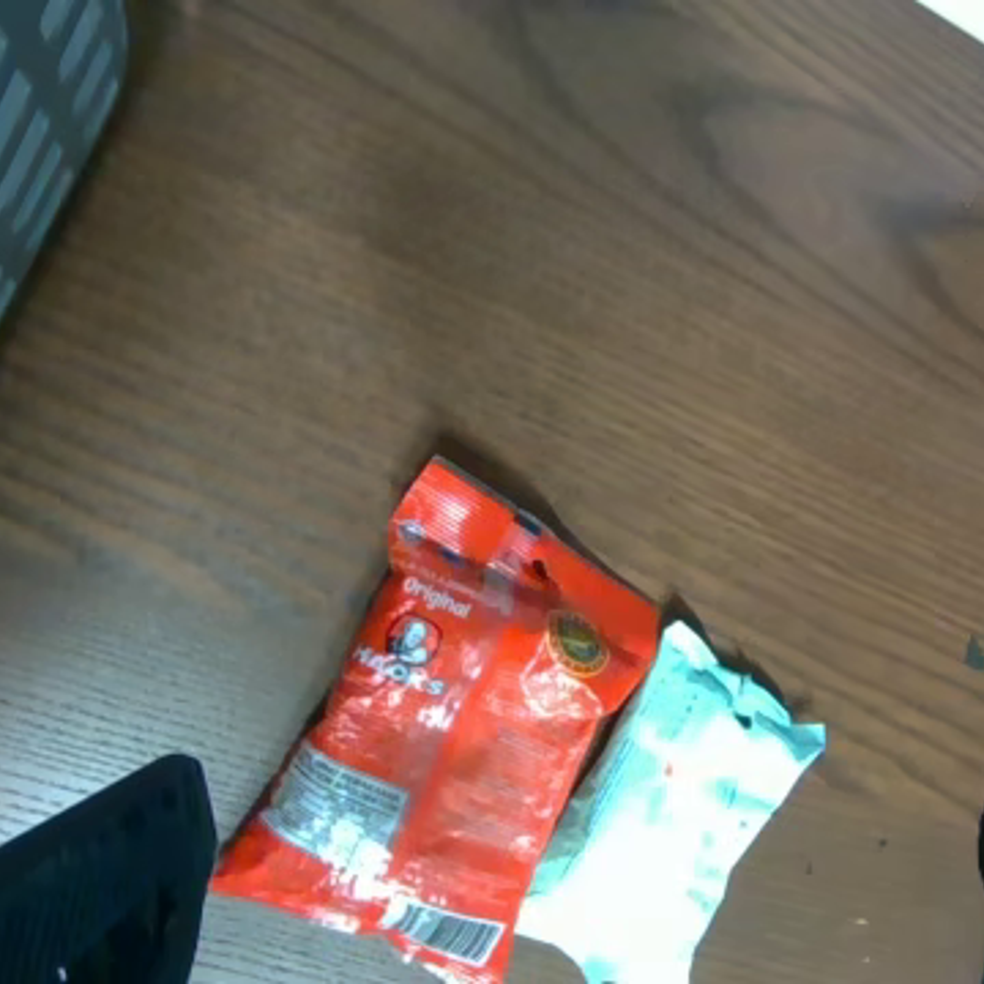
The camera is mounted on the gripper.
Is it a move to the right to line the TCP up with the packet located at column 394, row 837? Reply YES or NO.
NO
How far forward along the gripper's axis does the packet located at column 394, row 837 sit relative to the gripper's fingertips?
Approx. 5.7 in
